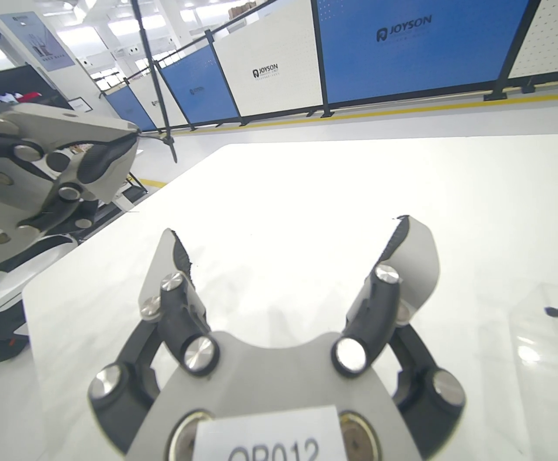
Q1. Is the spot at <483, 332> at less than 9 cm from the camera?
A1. Nope.

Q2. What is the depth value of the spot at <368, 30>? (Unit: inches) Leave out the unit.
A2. 66.4

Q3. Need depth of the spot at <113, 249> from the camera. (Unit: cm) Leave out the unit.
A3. 37.3

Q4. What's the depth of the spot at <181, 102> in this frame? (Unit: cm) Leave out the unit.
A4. 317.6

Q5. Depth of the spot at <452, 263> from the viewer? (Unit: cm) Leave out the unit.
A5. 19.5

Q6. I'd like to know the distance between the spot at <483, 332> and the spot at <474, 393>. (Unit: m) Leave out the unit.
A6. 0.045

